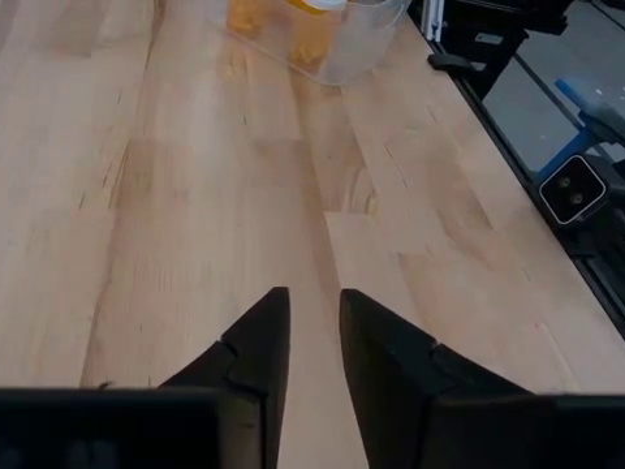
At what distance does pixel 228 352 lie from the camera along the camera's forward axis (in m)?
0.07

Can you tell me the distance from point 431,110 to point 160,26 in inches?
11.25

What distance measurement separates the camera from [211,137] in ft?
1.05

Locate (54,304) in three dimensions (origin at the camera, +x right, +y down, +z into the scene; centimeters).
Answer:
(-13.2, 3.6, 20.4)

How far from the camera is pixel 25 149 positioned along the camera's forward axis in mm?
263

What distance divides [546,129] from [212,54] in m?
2.40

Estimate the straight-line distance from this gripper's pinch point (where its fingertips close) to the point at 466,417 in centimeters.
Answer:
6.1

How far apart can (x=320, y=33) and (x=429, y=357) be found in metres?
0.38

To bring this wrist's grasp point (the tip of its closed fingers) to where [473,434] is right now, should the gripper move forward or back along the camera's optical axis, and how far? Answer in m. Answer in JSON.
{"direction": "back", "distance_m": 0.060}

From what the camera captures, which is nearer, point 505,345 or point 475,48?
point 505,345

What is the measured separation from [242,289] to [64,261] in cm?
9.9

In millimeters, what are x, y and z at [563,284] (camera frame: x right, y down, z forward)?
(184, 37, 323)

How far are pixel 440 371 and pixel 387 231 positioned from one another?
0.802 feet

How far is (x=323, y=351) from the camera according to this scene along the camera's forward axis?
23.1 centimetres

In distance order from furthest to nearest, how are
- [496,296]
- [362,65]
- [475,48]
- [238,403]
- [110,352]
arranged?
[475,48], [362,65], [496,296], [110,352], [238,403]

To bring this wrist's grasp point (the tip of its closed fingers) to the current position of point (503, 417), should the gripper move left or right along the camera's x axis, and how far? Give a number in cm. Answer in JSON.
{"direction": "right", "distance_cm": 1.8}

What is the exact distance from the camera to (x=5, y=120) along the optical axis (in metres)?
0.27

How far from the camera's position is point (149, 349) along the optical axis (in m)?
0.20

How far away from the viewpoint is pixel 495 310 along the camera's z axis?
286 millimetres

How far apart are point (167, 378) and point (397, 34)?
0.51 m

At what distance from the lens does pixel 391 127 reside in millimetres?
399

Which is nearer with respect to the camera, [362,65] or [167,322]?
[167,322]

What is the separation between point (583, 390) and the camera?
0.870ft

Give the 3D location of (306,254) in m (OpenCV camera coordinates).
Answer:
(-0.004, 0.013, 0.272)

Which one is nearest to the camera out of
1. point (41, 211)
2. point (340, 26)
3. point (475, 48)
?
point (41, 211)

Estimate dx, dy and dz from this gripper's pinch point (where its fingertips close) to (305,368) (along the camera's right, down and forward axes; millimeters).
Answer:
(-6, 50, 112)

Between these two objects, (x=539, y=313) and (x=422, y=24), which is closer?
(x=539, y=313)
